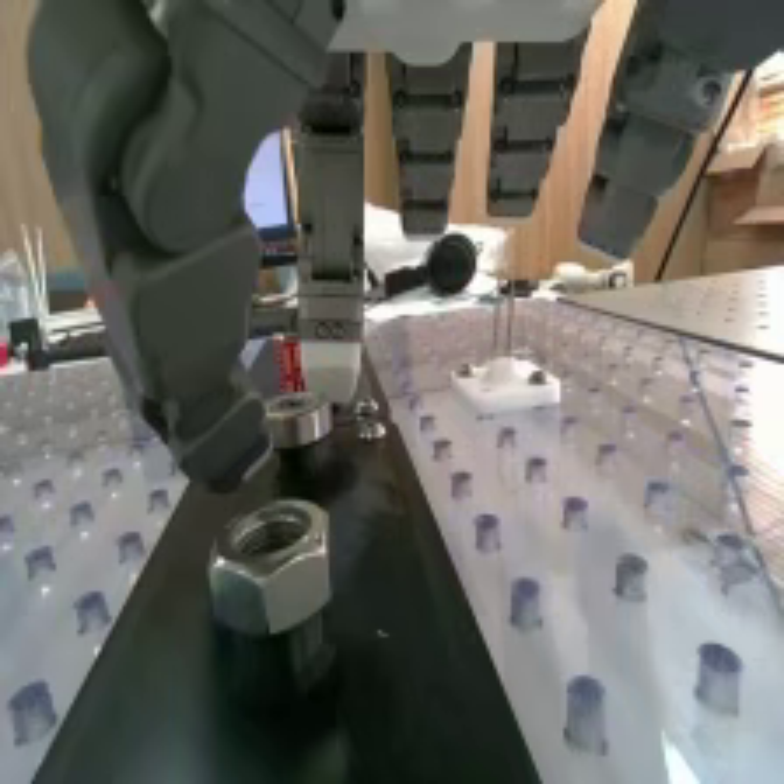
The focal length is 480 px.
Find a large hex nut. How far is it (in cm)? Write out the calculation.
Pixel: (271, 565)
Opposite edges: (269, 509), (269, 635)
Apparent size = 635 - 509 = 126 px
Actual size ≈ 2.0 cm
Distance = focal length · actual size / apparent size = 480 · 2.0 / 126 = 7.6 cm
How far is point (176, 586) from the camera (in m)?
0.10
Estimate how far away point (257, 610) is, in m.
0.07
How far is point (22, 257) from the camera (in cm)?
237.4
